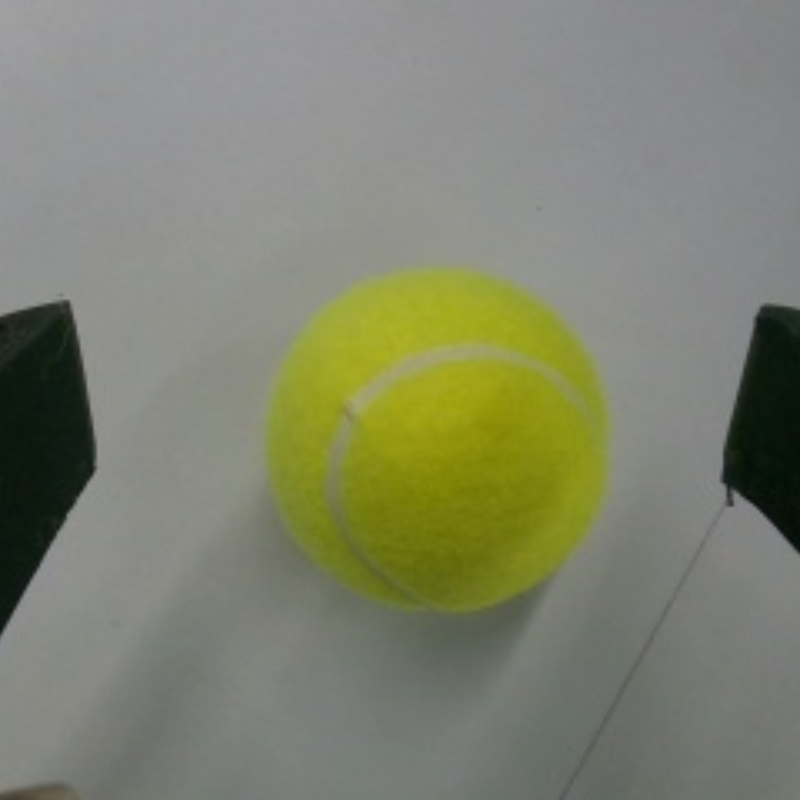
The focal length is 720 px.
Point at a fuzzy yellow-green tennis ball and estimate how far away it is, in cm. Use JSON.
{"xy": [438, 438], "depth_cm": 11.2}
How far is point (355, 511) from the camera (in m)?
0.12
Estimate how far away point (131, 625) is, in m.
0.16
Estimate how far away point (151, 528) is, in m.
0.17
